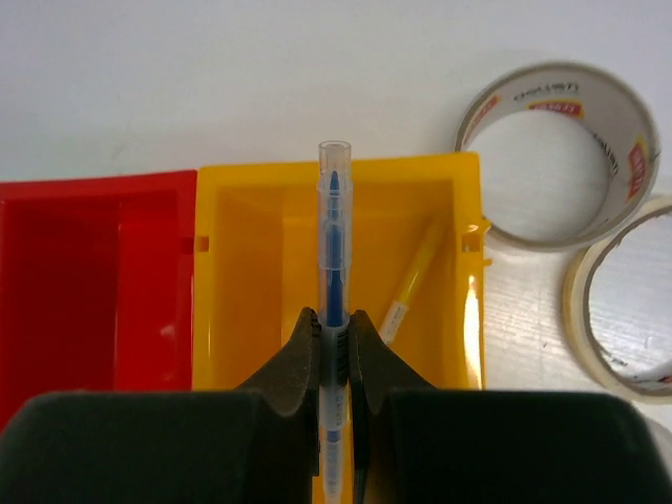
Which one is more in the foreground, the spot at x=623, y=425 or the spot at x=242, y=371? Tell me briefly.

The spot at x=623, y=425, I think.

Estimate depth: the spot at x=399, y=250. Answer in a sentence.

It's about 23.2 cm away.

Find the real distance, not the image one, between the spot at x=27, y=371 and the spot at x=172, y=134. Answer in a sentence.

It's about 16.4 cm.

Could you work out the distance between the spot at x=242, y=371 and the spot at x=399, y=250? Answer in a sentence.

It's about 10.5 cm.

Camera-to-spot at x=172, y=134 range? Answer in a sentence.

That's 27.7 cm.

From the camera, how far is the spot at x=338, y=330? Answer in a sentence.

I'd estimate 11.7 cm.

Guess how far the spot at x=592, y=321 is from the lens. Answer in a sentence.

I'd say 20.9 cm.

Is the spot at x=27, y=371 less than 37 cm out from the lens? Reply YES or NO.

YES

